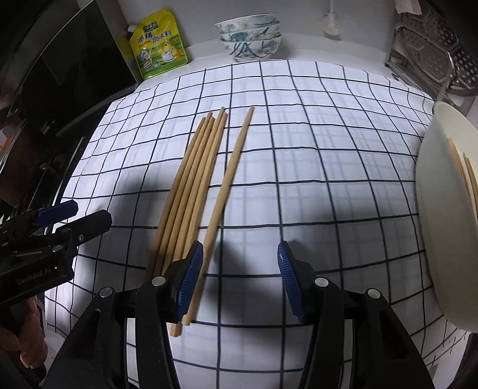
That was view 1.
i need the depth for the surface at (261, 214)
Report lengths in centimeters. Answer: 14.8 cm
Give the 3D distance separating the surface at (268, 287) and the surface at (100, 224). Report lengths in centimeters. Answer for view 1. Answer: 13.8 cm
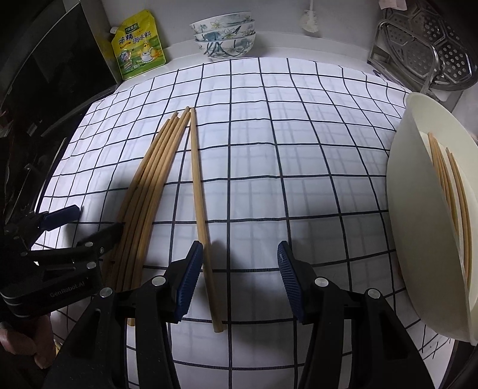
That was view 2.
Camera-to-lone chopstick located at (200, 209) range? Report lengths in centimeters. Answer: 14.9 cm
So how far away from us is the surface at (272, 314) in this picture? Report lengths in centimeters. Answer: 11.2 cm
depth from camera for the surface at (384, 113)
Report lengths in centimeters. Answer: 19.4 cm
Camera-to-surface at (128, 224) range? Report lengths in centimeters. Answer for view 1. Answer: 16.2 cm
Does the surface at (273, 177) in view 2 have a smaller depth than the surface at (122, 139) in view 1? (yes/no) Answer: yes
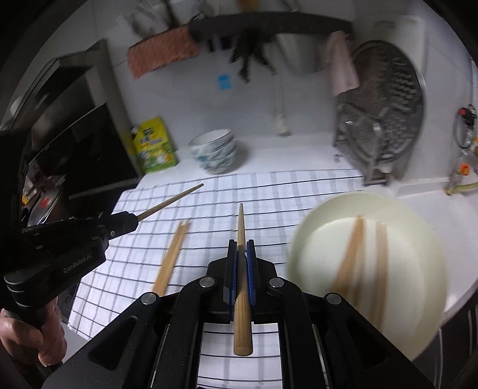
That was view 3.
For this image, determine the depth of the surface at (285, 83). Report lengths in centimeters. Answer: 42.3 cm
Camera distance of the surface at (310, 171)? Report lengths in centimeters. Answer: 41.2 cm
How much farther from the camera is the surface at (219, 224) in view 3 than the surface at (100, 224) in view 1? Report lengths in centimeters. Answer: 26.3 cm
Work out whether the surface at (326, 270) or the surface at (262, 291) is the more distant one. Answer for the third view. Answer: the surface at (326, 270)
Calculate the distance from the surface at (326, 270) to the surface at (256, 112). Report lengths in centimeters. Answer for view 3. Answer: 45.3 cm
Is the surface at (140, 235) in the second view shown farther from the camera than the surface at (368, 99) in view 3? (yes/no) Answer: no
